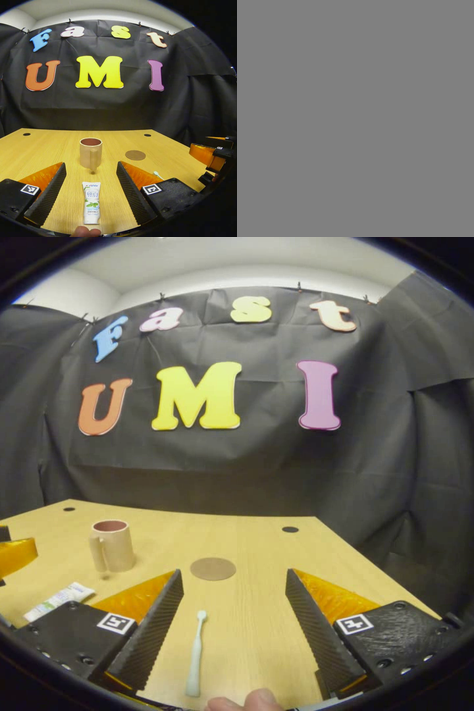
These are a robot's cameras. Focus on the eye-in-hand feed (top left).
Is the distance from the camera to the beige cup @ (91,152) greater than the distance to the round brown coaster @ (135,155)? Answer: no
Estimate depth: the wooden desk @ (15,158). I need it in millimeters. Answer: 205 millimeters, roughly.
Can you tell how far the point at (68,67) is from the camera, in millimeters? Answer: 603 millimeters from the camera.
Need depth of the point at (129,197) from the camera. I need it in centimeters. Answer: Close to 8.3 centimeters.
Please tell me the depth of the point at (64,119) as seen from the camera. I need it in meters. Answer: Around 0.634 meters.
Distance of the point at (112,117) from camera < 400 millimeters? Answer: no
